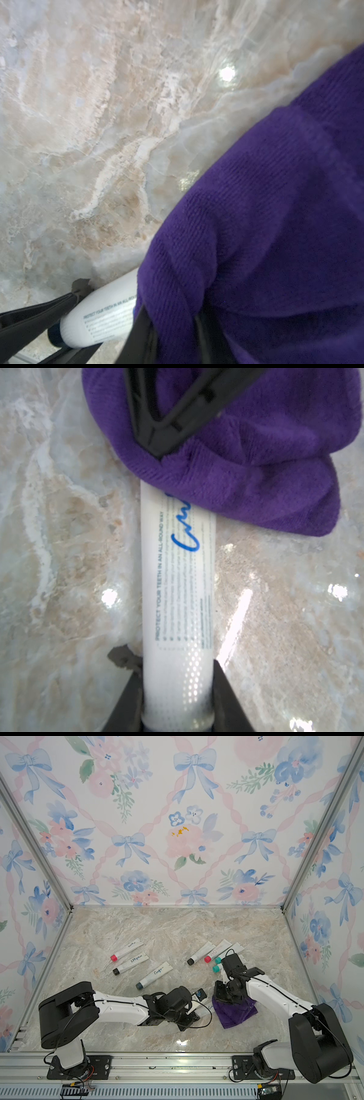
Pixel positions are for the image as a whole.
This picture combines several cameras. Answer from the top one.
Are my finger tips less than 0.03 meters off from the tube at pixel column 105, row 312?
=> no
